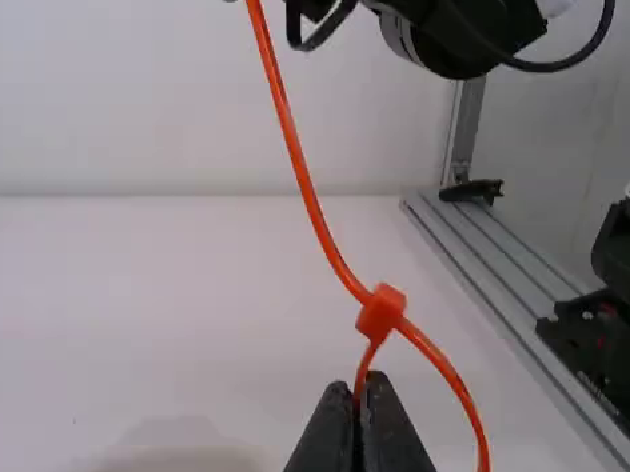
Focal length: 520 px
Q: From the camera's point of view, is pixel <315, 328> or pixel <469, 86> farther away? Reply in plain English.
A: Pixel <469, 86> is the more distant one.
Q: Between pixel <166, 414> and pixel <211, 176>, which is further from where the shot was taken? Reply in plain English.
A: Looks like pixel <211, 176>.
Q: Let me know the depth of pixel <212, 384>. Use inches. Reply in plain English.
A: It's 18.4 inches away.
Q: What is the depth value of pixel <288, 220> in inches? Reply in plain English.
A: Roughly 31.6 inches from the viewpoint.
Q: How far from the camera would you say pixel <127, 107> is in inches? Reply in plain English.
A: Maybe 32.2 inches.
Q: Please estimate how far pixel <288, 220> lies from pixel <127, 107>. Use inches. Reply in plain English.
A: Somewhere around 12.0 inches.
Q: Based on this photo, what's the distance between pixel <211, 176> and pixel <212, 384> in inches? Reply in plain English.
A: Looks like 19.0 inches.
